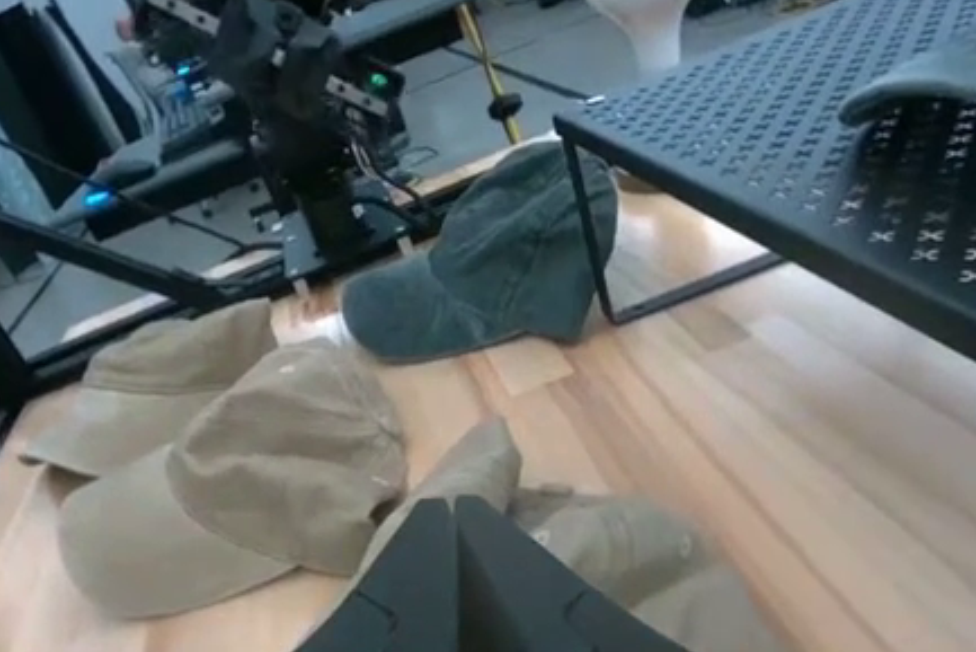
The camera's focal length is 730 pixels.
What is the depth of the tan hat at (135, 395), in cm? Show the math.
Physical size ≈ 20.2 cm
Edge pixels: (24, 455), (268, 324)
Size in the image = √((268 − 24)² + (455 − 324)²) = 277 px
Depth = focal length × physical size / size in the image = 730 × 20.2 / 277 = 53.2 cm
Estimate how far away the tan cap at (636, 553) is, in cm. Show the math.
Physical size ≈ 4.6 cm
Edge pixels: (577, 505), (671, 582)
Size in the image = √((671 − 577)² + (582 − 505)²) = 122 px
Depth = focal length × physical size / size in the image = 730 × 4.6 / 122 = 27.5 cm
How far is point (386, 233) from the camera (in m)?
0.696
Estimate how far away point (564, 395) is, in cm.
43.2
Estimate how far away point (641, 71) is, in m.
0.594
